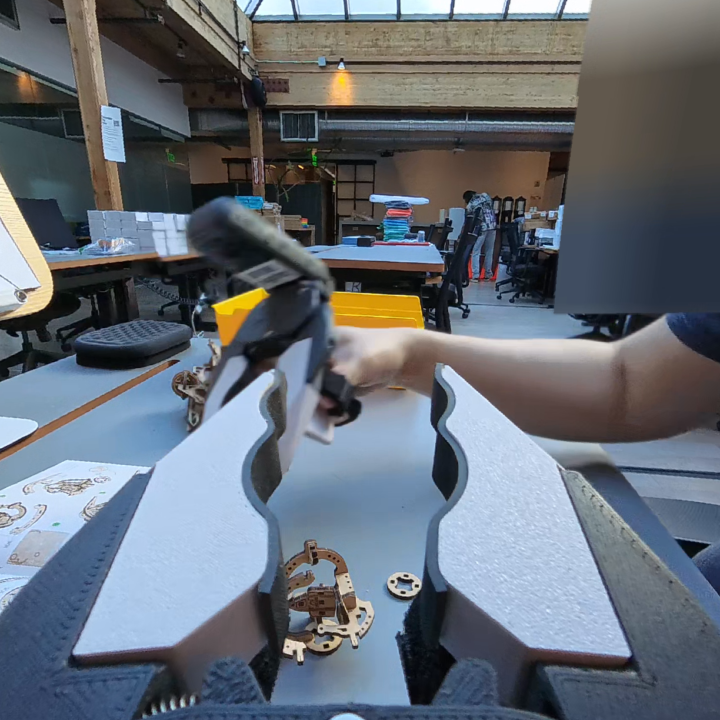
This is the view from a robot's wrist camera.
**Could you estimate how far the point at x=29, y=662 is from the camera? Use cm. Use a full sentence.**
Along the camera's viewing axis, the point at x=29, y=662 is 5.7 cm out.

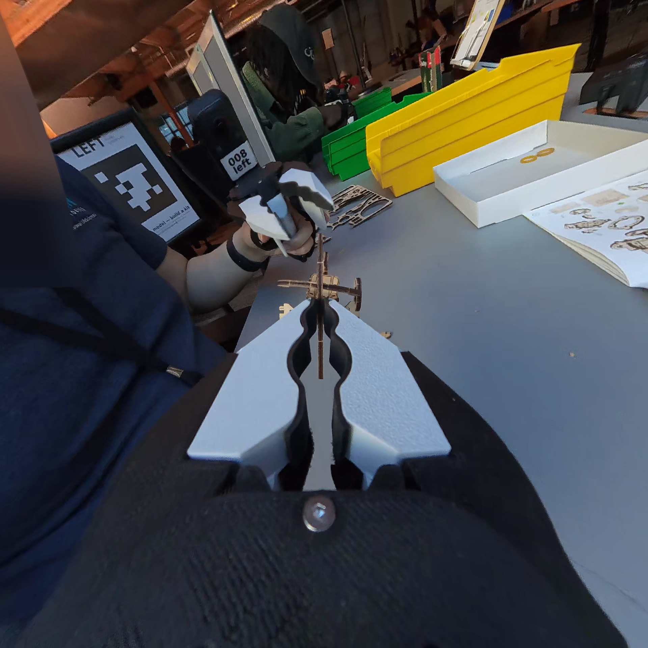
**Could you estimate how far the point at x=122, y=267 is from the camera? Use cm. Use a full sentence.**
Along the camera's viewing axis, the point at x=122, y=267 is 31.9 cm out.

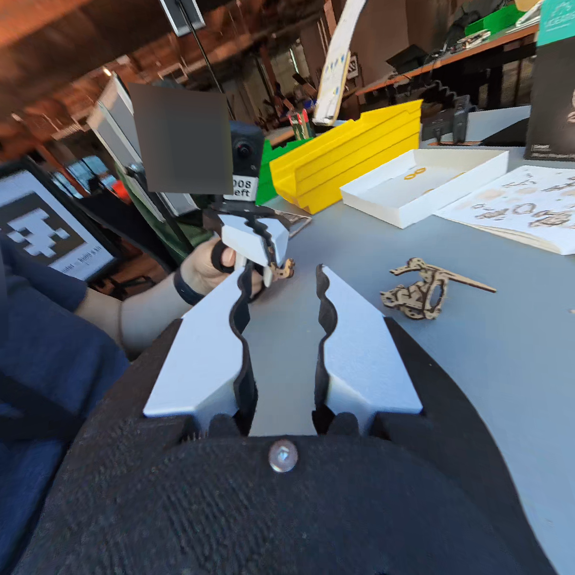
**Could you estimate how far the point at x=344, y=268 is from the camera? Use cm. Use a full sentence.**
Along the camera's viewing axis, the point at x=344, y=268 is 33.2 cm out.

